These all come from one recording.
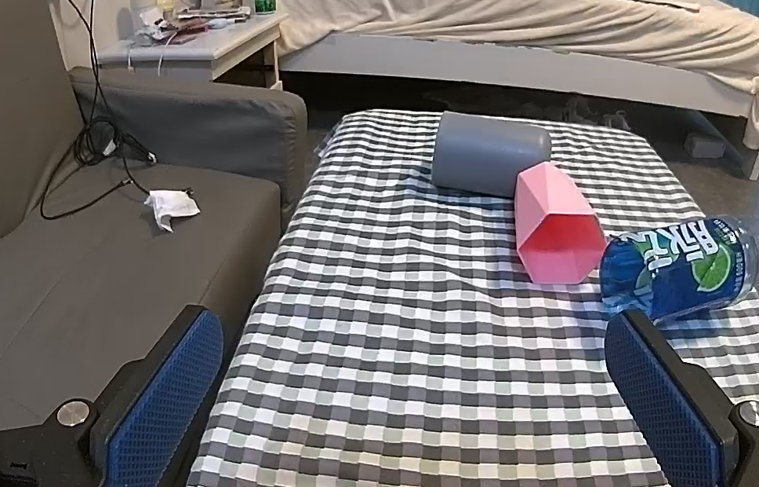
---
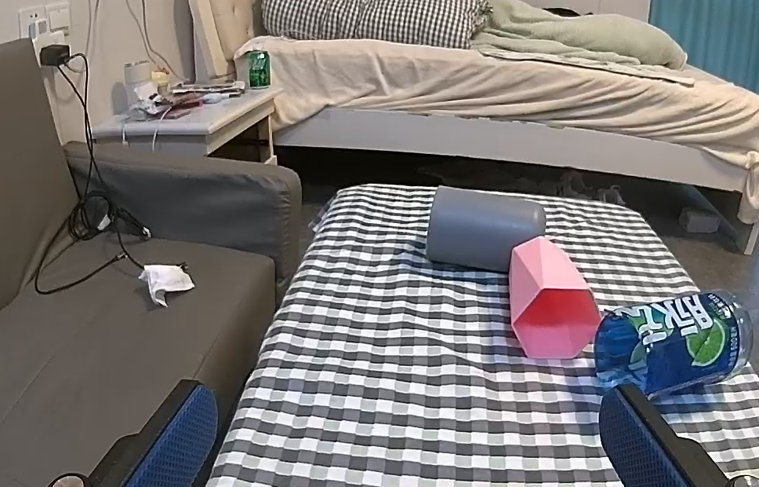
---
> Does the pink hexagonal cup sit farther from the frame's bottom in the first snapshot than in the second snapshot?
Yes
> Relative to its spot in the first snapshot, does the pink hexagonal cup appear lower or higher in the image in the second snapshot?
Lower
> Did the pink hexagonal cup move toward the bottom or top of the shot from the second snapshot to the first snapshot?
Top
